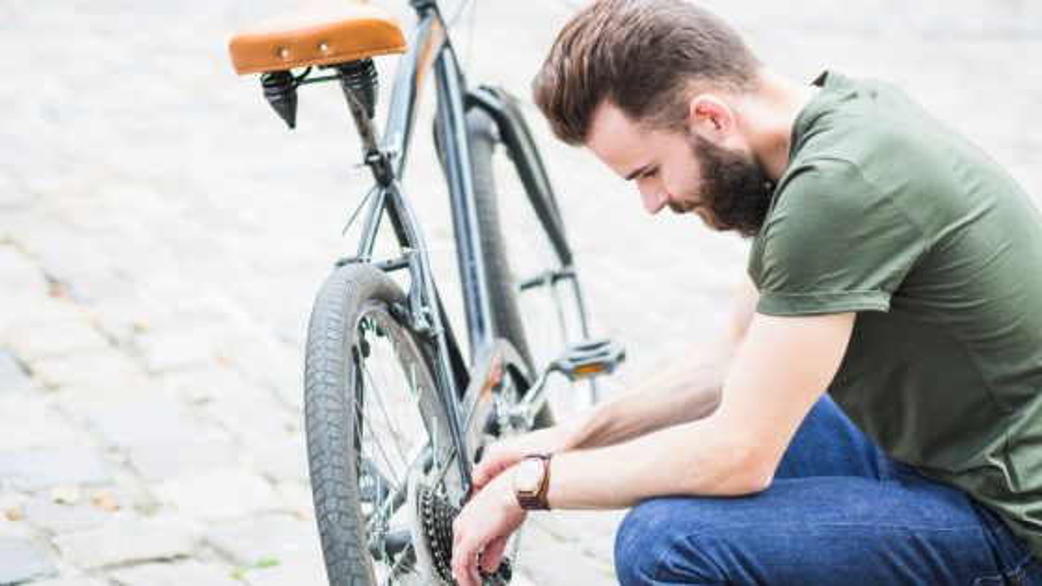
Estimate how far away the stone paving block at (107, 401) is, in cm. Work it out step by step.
Endpoints: (55, 403), (161, 392)
Real span ≈ 28.7 cm
Apparent span = √((161 − 55)² + (403 − 392)²) = 107 px
Focal length ≈ 1560 px
Distance = focal length × real span / apparent span = 1560 × 28.7 / 107 = 418.4 cm
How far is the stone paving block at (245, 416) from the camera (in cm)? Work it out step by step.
Endpoints: (221, 394), (295, 443)
Real span ≈ 23.6 cm
Apparent span = √((295 − 221)² + (443 − 394)²) = 89 px
Distance = focal length × real span / apparent span = 1560 × 23.6 / 89 = 413.7 cm
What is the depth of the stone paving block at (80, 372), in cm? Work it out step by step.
Endpoints: (39, 379), (138, 365)
Real span ≈ 28.1 cm
Apparent span = √((138 − 39)² + (379 − 365)²) = 100 px
Distance = focal length × real span / apparent span = 1560 × 28.1 / 100 = 438.4 cm
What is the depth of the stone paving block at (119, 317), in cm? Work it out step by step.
Endpoints: (87, 312), (151, 312)
Real span ≈ 19.3 cm
Apparent span = 151 − 87 = 64 px
Distance = focal length × real span / apparent span = 1560 × 19.3 / 64 = 470.4 cm
